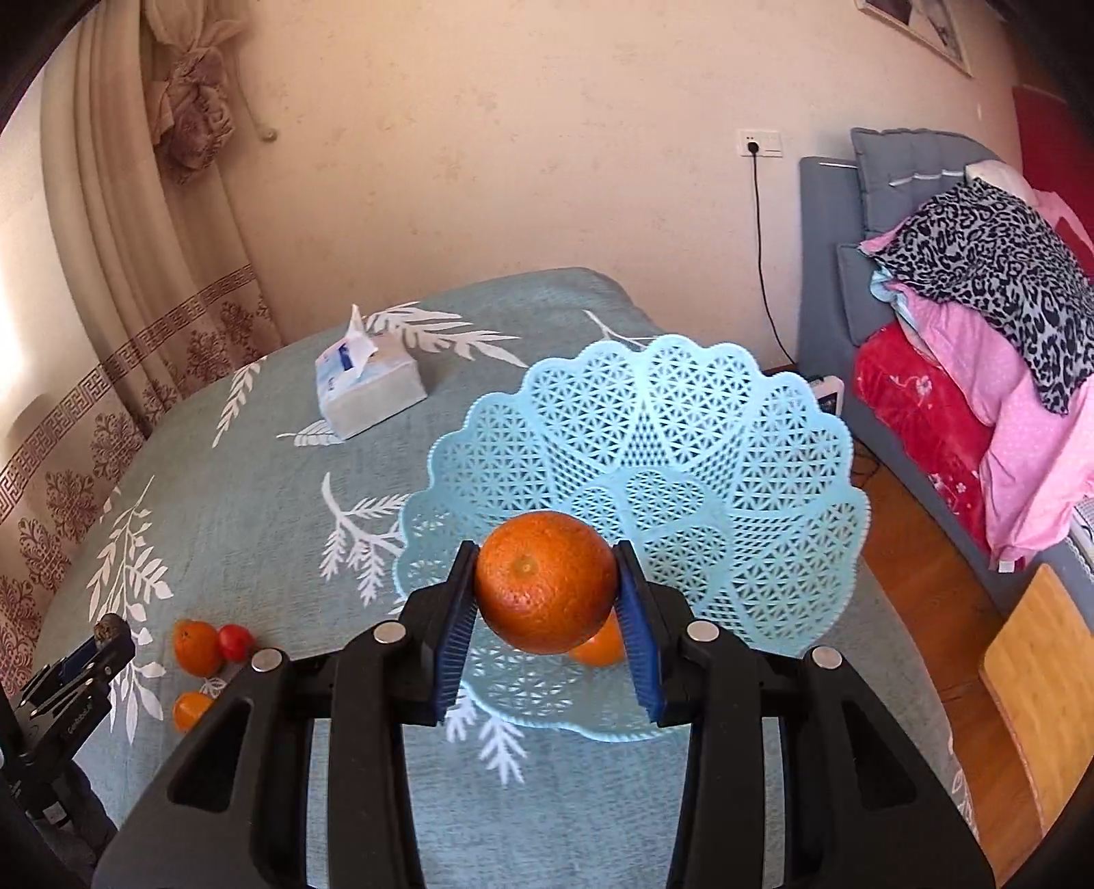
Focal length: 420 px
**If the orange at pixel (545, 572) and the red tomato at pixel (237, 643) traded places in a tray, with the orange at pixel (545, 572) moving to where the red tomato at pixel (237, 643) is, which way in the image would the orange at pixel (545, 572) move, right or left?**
Left

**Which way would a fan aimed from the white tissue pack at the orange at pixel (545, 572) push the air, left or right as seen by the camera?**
Right

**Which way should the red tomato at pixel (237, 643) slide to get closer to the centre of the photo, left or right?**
Right

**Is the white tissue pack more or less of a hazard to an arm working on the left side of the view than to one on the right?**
More

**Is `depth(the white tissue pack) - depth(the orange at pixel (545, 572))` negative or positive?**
Positive

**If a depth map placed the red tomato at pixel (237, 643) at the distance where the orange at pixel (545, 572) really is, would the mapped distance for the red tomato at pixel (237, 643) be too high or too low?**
Too low

